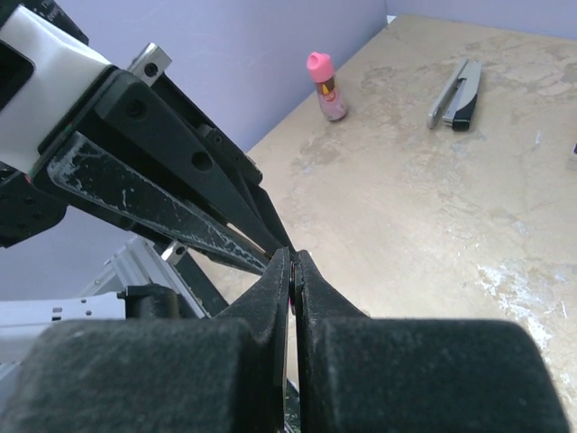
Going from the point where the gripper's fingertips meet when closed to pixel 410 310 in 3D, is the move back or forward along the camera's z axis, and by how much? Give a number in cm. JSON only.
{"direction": "forward", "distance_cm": 29.4}

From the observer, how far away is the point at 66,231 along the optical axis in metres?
0.616

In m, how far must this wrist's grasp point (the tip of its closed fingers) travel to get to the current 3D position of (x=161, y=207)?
0.059

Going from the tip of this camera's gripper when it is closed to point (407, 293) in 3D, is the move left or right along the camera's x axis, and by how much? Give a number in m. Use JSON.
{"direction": "right", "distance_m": 0.148}

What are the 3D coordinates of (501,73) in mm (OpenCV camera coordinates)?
(354, -252, 598)

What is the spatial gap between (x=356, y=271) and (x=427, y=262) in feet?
0.316

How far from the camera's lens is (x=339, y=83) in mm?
746

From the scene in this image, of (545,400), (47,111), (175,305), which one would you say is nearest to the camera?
(545,400)

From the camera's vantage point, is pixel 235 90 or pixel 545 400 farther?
pixel 235 90

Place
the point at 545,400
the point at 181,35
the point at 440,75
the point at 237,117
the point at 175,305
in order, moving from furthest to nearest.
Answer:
1. the point at 237,117
2. the point at 440,75
3. the point at 181,35
4. the point at 175,305
5. the point at 545,400

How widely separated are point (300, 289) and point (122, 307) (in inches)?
14.62

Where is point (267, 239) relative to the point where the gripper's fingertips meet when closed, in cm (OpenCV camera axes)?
(-1.1, -0.7, 1.5)

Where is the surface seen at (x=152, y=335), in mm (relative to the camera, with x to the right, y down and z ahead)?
(-14, 11, 34)

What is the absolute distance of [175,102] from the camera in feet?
0.570

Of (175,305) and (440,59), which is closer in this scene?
(175,305)

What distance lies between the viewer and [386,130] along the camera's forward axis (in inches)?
24.58

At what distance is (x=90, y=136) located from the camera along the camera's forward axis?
0.456 ft

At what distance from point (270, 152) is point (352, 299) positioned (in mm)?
358

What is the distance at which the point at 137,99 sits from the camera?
0.135m

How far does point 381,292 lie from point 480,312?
11.8 centimetres

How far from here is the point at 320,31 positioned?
29.23 inches

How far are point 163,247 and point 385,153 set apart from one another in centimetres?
47.1

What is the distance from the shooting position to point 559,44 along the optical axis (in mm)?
585

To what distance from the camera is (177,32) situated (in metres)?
0.571

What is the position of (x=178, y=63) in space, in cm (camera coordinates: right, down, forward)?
(-19.7, -26.6, 59.4)

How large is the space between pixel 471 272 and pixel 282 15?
568 millimetres
